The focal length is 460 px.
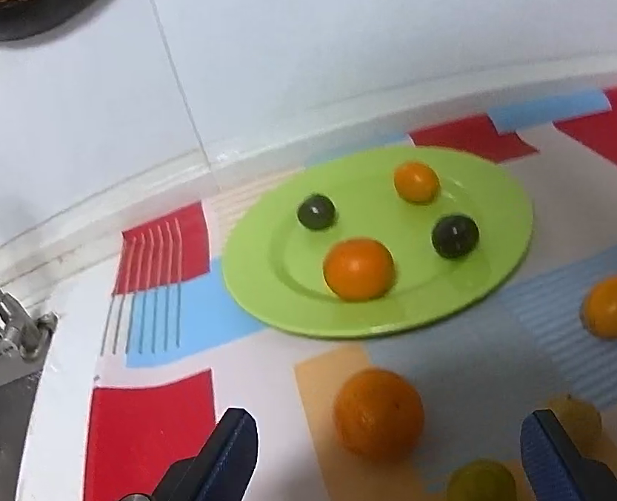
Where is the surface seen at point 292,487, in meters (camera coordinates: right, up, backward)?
(-0.010, -0.108, -0.189)

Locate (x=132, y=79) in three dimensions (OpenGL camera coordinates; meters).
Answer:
(-0.162, 0.154, -0.368)

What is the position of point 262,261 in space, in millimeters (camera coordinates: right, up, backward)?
(-32, -7, -319)

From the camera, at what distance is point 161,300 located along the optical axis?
335 mm

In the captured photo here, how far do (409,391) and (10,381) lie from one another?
0.379m

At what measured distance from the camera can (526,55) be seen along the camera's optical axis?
41.1cm

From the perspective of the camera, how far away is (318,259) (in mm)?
317

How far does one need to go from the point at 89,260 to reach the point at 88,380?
0.172 metres

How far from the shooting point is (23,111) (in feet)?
1.167

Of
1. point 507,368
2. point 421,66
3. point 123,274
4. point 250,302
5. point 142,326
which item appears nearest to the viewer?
point 507,368

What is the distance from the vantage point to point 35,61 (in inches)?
13.17

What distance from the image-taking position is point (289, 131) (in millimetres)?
422

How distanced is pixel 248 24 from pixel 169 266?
0.217m

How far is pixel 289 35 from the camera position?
374 mm

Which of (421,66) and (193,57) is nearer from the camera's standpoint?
(193,57)

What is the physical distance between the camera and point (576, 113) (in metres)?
0.408

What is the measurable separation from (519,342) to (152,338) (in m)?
0.237

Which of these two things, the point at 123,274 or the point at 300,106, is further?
the point at 300,106

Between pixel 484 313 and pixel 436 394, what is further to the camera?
pixel 484 313

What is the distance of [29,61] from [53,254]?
195 mm

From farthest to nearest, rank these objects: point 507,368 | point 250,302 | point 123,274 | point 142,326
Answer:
point 123,274, point 142,326, point 250,302, point 507,368

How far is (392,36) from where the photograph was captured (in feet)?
1.271

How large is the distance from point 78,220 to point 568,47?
0.548 m
